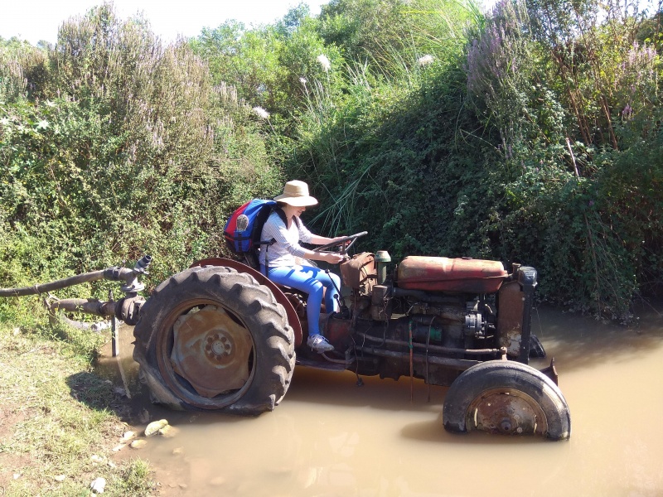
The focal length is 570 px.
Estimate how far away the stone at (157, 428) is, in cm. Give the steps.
Edge pixels: (143, 433), (167, 420)
True size ≈ 21.3 cm
Apparent size = √((167 - 143)² + (433 - 420)²) = 27 px
Distance = focal length × true size / apparent size = 570 × 21.3 / 27 = 449.7 cm
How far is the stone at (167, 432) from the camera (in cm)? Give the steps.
Edge pixels: (158, 431), (178, 431)
True size ≈ 15.9 cm
Apparent size = 178 - 158 = 20 px
Distance = focal length × true size / apparent size = 570 × 15.9 / 20 = 453.1 cm
